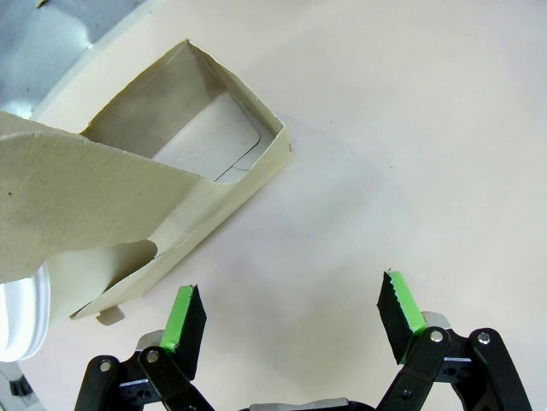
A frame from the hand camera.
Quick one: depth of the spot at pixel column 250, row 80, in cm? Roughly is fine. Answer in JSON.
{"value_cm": 25}

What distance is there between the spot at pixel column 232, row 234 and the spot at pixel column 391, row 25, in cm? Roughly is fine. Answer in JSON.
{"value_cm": 24}

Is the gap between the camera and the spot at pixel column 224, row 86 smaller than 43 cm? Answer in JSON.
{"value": true}

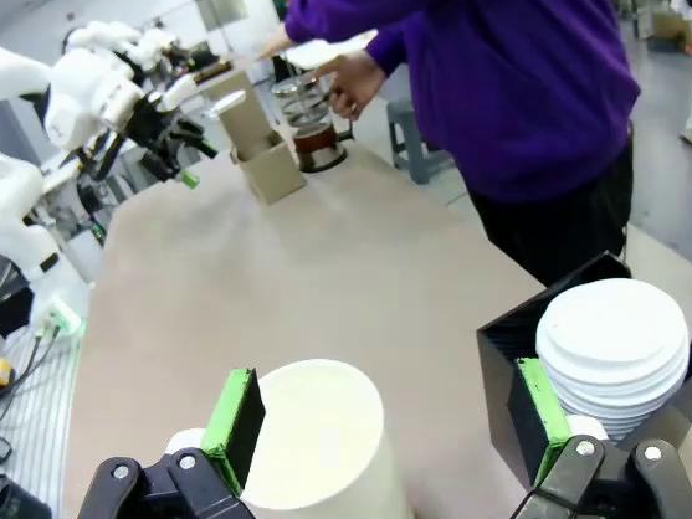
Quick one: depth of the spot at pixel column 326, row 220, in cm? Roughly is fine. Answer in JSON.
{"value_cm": 70}

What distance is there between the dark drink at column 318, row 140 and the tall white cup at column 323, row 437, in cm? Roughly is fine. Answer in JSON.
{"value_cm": 66}

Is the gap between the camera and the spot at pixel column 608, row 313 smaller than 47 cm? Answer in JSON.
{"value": true}

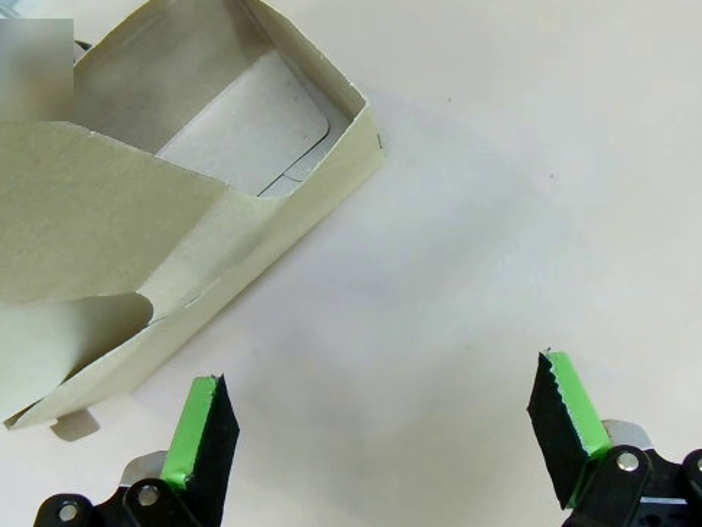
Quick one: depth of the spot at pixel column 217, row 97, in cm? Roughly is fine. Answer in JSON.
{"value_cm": 25}

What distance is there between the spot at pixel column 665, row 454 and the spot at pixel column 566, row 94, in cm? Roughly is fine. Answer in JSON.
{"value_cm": 19}

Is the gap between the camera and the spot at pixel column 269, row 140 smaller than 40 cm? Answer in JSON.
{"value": true}

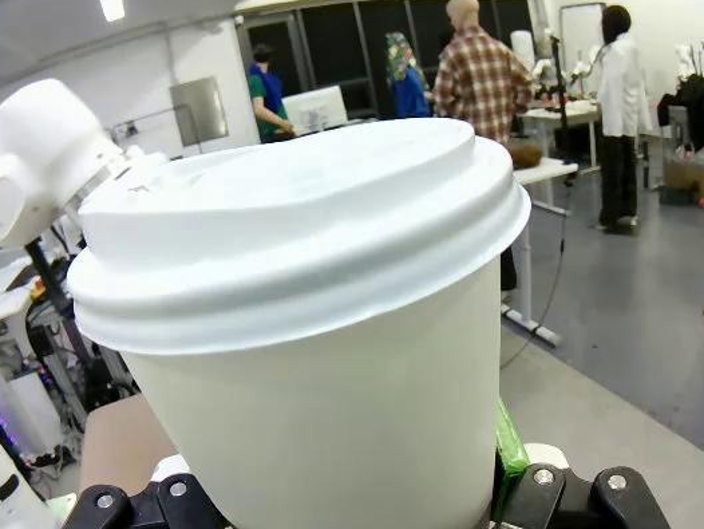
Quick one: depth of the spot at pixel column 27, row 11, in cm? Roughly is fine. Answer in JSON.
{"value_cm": 288}

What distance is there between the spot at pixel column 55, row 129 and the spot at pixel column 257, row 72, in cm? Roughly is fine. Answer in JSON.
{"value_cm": 409}

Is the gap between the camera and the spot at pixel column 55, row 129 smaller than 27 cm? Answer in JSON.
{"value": false}

